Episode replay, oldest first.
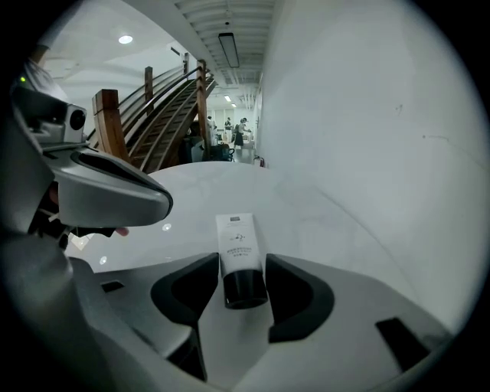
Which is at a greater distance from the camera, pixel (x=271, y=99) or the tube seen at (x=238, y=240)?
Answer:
Pixel (x=271, y=99).
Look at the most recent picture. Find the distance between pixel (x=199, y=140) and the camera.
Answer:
Roughly 168 cm.
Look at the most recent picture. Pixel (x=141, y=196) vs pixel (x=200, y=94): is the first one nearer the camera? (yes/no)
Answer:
Yes.
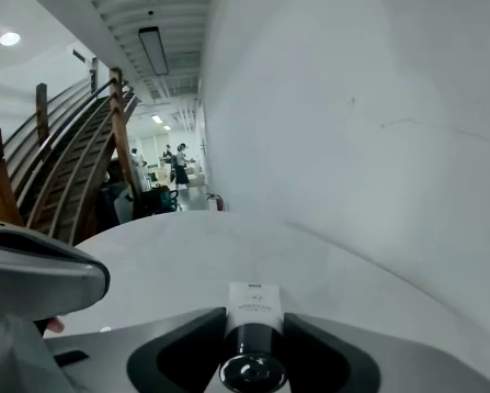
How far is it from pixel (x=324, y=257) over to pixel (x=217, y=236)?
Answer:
Roughly 18 cm.
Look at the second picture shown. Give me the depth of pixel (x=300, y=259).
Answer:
Roughly 20 cm.
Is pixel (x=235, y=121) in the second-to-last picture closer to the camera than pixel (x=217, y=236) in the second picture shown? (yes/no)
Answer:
No.
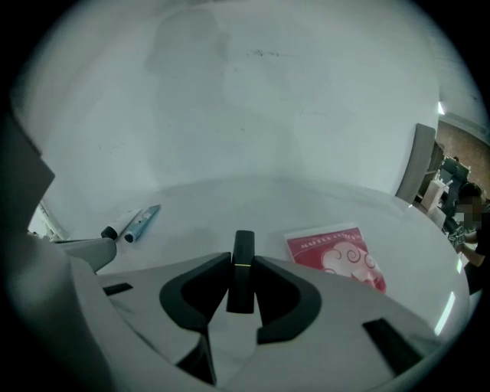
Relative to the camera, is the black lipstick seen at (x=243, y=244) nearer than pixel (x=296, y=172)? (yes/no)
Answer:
Yes.
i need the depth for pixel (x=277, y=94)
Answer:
Roughly 21 cm.
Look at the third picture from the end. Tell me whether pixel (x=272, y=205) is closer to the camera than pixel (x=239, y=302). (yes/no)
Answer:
No.
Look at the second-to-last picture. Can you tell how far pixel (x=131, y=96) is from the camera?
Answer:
Roughly 226 cm.
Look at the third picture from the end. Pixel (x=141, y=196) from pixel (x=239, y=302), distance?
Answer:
Roughly 10 cm.
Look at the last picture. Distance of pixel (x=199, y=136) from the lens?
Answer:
Roughly 26 cm.
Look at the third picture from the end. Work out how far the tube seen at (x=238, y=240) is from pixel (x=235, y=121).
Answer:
Roughly 313 cm.
